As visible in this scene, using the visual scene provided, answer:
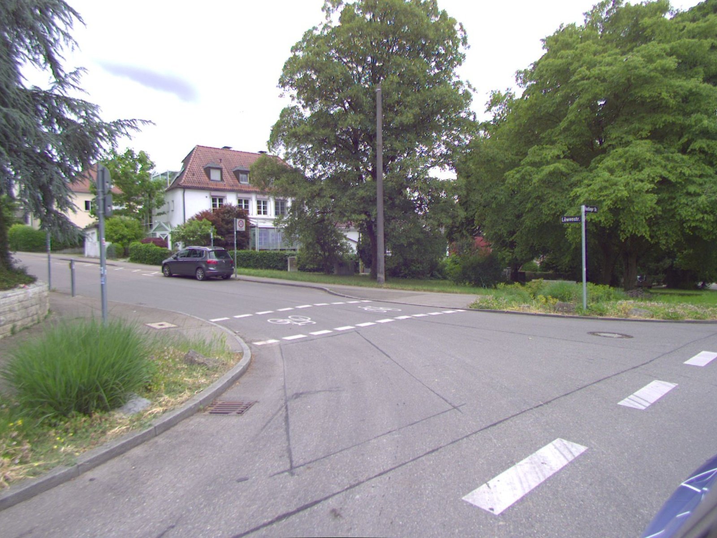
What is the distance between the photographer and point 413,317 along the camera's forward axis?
11.3m

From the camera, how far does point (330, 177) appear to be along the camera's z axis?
84.7 ft

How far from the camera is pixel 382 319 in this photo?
11.1 meters

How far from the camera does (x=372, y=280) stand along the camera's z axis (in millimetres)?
25485

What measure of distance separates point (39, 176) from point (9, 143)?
96 centimetres

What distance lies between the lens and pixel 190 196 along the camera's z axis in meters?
38.2

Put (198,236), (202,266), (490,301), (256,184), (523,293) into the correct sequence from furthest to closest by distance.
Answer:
(198,236)
(256,184)
(202,266)
(523,293)
(490,301)

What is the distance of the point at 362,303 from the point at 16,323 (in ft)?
29.5

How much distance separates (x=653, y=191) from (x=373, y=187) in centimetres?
1202

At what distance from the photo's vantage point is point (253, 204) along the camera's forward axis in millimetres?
42156

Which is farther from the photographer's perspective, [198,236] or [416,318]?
[198,236]

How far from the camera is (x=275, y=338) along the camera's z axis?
898 centimetres

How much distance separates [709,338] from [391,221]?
572 inches

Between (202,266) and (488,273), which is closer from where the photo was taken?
(202,266)

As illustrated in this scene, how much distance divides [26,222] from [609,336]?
13.3 m

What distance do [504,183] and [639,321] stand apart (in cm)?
1530

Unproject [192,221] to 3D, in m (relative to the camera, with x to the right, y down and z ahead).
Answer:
(-12.23, -3.37, 32.13)

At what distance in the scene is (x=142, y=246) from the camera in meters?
30.6

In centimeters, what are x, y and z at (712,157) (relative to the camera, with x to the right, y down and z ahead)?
(1450, -441, 1889)

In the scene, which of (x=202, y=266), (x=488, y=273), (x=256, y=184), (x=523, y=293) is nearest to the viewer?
(x=523, y=293)

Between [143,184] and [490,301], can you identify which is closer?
[490,301]

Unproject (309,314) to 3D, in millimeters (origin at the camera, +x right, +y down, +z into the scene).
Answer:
(-1305, 1176, 11867)

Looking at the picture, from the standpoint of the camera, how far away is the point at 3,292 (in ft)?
28.6
